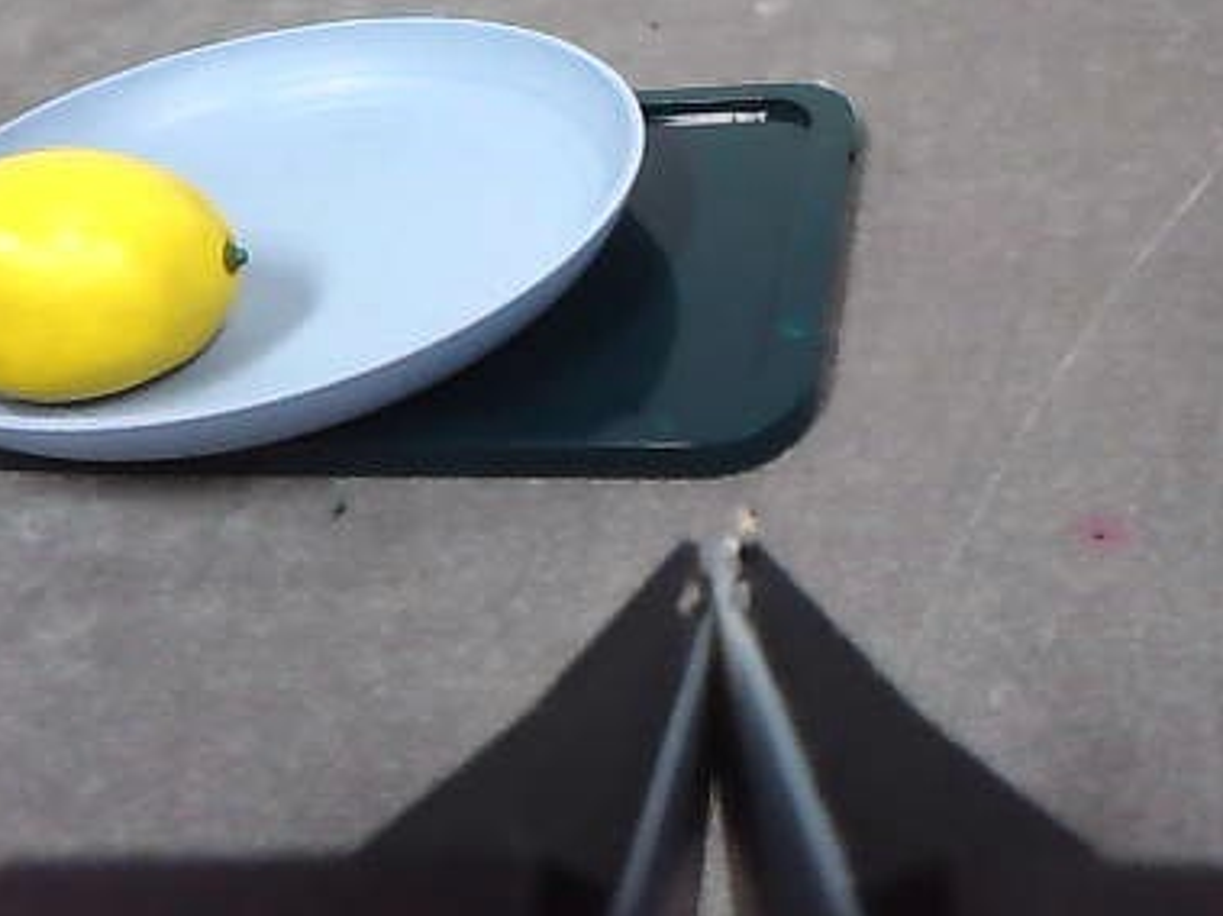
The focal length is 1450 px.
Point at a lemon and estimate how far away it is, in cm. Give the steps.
Position in the image: (62, 275)
Endpoints: (40, 149), (90, 399)
Span in the image = sqrt((90 - 40)^2 + (399 - 149)^2) = 255 px
Physical span: about 5.7 cm
Distance = focal length * physical span / span in the image = 1450 * 5.7 / 255 = 32.4 cm
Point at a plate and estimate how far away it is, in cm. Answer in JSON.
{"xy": [437, 156], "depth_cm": 41.4}
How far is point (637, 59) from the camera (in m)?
0.480
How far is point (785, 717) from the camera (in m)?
0.095
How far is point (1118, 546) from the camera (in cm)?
28.2
